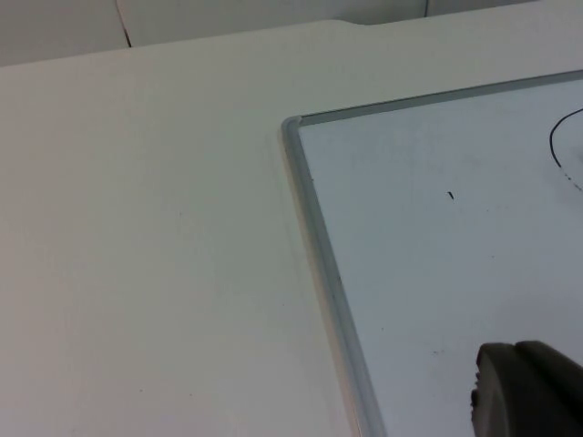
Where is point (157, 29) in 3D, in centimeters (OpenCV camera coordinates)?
(-17.5, -25.2, 71.4)

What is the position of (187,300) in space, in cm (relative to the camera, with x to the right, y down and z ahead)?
(-9.0, 6.0, 46.5)

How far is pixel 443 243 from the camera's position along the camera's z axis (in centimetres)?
49.0

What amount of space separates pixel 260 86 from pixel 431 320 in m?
0.357

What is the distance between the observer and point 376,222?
51.0 cm

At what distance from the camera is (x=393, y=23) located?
737 mm

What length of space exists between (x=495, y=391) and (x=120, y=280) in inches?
16.55

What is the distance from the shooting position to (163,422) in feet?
1.309

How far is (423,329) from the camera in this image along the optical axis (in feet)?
1.432

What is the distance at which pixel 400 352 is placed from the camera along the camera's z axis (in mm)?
424

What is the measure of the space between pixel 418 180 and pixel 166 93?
0.315 metres

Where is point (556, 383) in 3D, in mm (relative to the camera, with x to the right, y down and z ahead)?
(45, 27, 98)

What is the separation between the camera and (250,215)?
1.720 ft

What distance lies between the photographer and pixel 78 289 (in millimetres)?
477

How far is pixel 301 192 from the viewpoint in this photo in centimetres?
54.0

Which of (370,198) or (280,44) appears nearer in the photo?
(370,198)

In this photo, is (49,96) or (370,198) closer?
(370,198)

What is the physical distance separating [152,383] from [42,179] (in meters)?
0.266

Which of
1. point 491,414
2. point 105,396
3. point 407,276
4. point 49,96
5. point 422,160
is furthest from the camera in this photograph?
point 49,96

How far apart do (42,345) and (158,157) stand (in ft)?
0.734

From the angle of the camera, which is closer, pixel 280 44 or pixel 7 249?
pixel 7 249

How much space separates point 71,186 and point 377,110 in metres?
0.330

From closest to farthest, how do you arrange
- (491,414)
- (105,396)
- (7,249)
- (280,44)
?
(491,414), (105,396), (7,249), (280,44)
